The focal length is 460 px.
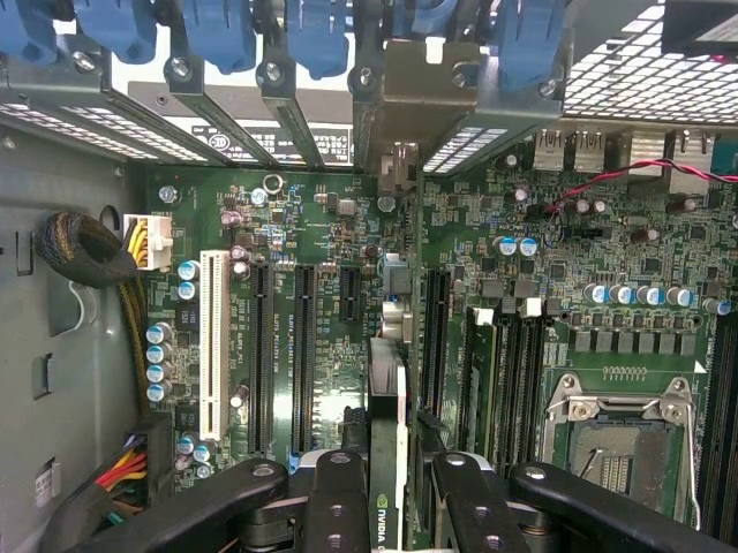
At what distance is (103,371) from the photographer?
0.622ft

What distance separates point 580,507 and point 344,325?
14.1 centimetres

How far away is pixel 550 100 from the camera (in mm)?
102

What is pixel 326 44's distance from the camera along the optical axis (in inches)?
3.49

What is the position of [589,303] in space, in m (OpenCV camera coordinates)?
(0.106, 0.010, 0.217)

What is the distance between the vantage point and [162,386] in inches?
8.26

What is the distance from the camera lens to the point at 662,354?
0.219 metres

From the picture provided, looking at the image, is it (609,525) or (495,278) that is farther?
(495,278)

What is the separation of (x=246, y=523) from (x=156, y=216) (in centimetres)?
14.5

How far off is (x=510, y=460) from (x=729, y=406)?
0.371 ft

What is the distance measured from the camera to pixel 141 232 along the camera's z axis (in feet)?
0.605

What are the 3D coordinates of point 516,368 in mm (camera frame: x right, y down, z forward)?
(71, 42, 218)

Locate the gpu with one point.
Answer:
(389, 398)

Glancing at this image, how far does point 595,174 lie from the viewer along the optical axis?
0.671 feet

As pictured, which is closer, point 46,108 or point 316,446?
point 46,108

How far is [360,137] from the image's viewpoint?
136 millimetres

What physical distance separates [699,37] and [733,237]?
7.22 inches

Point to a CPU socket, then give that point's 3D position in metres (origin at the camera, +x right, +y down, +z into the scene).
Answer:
[617,427], at (0.123, 0.072, 0.222)

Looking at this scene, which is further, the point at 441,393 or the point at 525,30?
the point at 441,393
